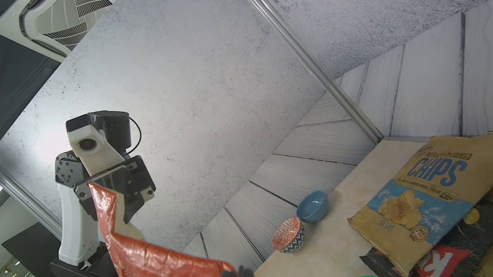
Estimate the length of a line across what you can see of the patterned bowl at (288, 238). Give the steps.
Real size ≈ 11.2 cm
Edges: (283, 252), (296, 217)
Size in the image = √((296 - 283)² + (252 - 217)²) = 37 px
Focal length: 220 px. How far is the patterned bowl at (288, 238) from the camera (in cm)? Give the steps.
Depth = focal length · real size / size in the image = 220 · 11.2 / 37 = 66.6 cm
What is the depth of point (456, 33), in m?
0.370
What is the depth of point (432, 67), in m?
0.441
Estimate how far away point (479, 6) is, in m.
0.325
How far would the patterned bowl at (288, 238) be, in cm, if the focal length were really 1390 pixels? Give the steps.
Depth = focal length · real size / size in the image = 1390 · 11.2 / 37 = 420.8 cm
